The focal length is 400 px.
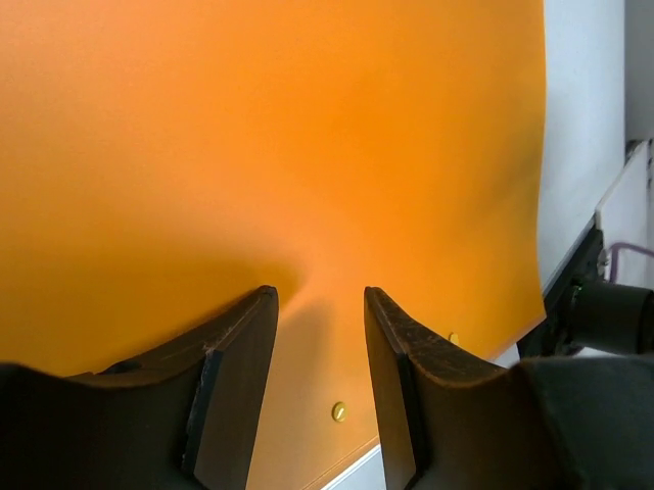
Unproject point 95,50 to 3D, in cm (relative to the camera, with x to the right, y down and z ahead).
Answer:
(-6.3, -5.4, 10.6)

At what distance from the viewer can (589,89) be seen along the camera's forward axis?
36.3 cm

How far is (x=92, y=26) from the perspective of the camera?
0.104m

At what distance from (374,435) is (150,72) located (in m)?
0.184

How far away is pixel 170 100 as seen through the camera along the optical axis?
4.74 inches

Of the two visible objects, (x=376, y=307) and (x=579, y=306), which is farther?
(x=579, y=306)

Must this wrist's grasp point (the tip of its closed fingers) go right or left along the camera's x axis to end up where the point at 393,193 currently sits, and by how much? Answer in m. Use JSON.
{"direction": "right", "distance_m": 0.037}

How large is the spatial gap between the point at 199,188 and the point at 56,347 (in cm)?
6.0

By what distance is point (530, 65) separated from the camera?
276mm

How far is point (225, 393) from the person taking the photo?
90 mm

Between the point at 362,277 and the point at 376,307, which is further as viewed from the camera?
the point at 362,277

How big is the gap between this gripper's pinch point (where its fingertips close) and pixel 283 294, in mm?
13

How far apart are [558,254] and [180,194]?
13.05 inches

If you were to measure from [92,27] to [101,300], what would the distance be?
74 millimetres

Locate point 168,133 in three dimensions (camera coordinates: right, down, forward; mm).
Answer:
(-49, -36, 121)

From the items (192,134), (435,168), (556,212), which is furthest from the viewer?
(556,212)

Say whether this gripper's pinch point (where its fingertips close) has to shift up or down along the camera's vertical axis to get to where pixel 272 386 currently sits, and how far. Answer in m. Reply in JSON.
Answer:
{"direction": "down", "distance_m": 0.036}

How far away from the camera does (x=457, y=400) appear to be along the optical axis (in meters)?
0.044

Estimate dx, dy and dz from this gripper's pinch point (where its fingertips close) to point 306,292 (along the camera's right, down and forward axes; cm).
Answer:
(-0.4, 0.1, 1.2)

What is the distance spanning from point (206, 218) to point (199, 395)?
0.231ft

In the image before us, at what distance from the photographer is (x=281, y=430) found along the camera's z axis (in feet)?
0.523

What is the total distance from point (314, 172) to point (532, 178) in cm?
20.7

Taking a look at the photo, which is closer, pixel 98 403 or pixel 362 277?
pixel 98 403

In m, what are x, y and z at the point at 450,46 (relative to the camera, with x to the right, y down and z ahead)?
(0.064, -0.108, 0.209)

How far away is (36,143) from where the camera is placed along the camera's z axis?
9.9cm

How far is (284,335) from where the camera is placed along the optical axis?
156 mm

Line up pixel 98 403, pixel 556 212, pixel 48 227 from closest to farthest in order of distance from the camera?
pixel 98 403, pixel 48 227, pixel 556 212
